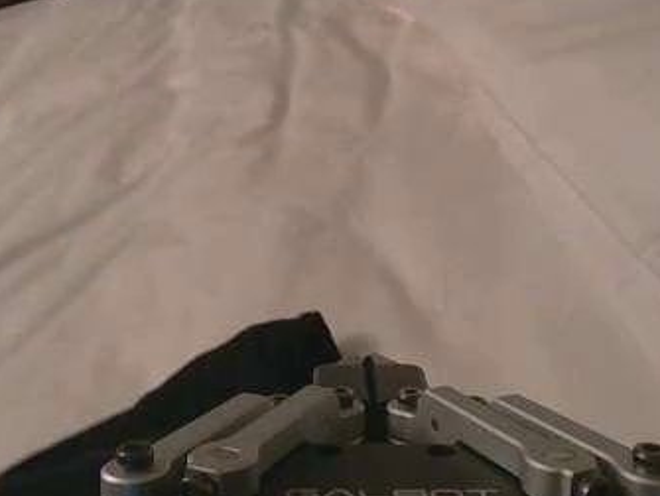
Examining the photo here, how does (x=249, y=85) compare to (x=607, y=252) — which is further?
(x=249, y=85)

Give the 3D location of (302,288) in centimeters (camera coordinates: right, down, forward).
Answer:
(-1.5, 2.1, 40.9)

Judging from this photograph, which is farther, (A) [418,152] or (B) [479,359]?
(A) [418,152]

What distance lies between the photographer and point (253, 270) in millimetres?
435

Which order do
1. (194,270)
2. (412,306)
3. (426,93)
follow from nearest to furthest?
(412,306), (194,270), (426,93)

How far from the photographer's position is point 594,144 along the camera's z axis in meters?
0.358

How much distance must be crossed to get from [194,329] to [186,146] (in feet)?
0.849

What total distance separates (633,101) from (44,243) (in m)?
0.432

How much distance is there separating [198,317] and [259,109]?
263mm

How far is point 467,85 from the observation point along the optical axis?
0.552 metres

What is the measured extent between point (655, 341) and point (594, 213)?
7.5 centimetres

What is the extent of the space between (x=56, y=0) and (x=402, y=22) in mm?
891

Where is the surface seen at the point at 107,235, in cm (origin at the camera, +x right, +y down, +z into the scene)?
(-16.3, -1.0, 56.4)

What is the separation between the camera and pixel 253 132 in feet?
1.985

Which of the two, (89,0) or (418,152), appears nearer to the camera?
(418,152)

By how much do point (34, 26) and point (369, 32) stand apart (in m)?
0.723

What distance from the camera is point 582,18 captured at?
41.1 cm

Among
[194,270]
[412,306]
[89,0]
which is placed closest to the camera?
[412,306]

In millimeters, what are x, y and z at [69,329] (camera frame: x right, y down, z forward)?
(-158, 49, 470)

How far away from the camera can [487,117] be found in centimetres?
46.4

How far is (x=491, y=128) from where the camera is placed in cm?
46.2

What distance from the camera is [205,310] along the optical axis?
424 millimetres

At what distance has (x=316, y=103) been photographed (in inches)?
24.30
